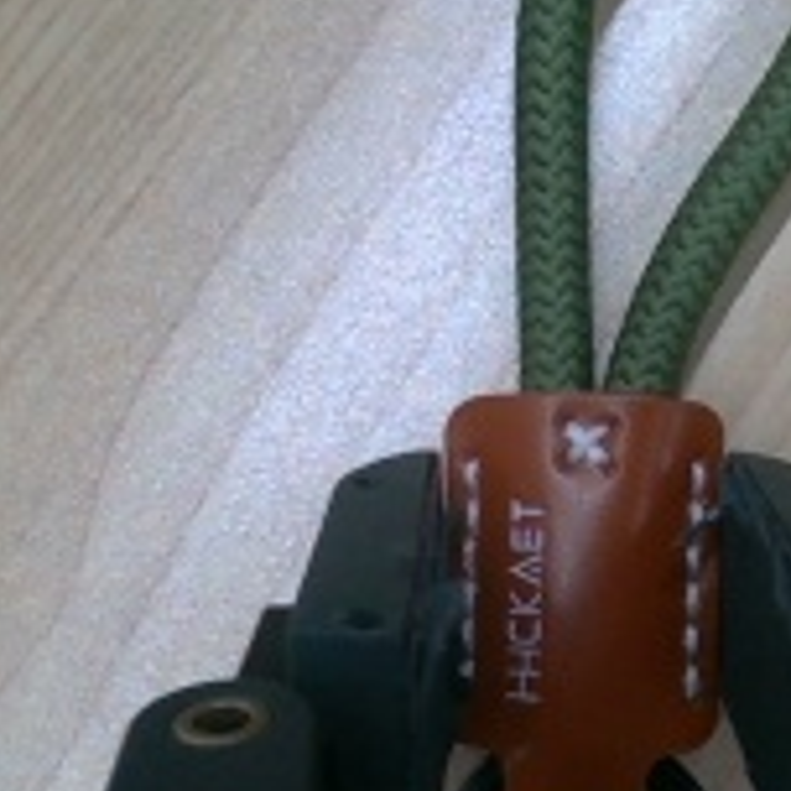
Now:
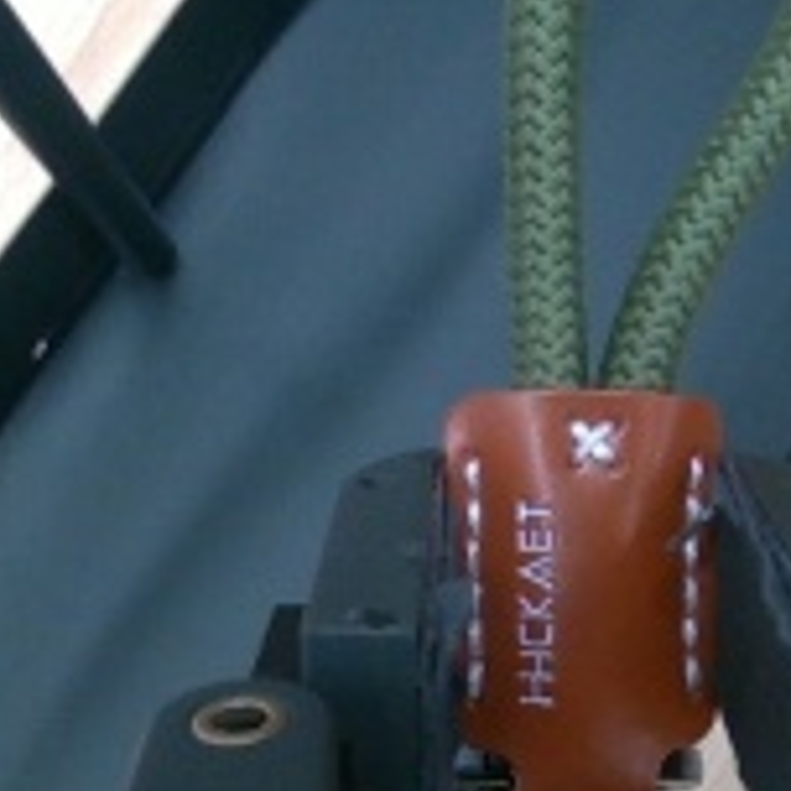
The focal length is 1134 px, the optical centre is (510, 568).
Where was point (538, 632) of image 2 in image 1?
moved
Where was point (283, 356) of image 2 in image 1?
out of view
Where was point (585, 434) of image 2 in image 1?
moved
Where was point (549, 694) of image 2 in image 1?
moved
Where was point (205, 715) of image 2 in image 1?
on the gripper
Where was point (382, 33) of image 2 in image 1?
out of view
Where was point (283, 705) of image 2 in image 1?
on the gripper
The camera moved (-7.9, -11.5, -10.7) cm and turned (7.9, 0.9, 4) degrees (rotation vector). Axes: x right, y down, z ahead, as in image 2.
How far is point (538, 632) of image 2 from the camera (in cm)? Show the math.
In image 1: it moved, so can't triangulate
Depth by eye ~ 10.2 cm
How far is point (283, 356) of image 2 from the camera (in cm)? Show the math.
In image 1: out of view, so can't triangulate
Depth by eye ~ 24.5 cm
